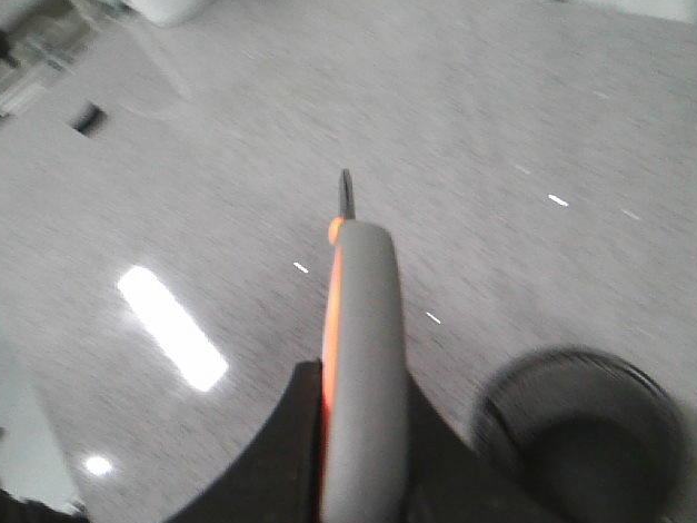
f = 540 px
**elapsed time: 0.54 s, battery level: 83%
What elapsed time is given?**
0.54 s

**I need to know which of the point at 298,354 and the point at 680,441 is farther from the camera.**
The point at 298,354

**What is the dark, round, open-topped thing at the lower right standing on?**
On the grey floor

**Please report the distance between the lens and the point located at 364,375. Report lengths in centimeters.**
Around 7.3 centimeters

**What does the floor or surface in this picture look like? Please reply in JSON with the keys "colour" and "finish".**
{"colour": "grey", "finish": "speckled and shiny"}

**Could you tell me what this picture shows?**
A grey and orange gripper finger with a thin dark tip points out over a shiny, speckled grey floor, with a dark round container at the lower right and bright light reflections on the floor.

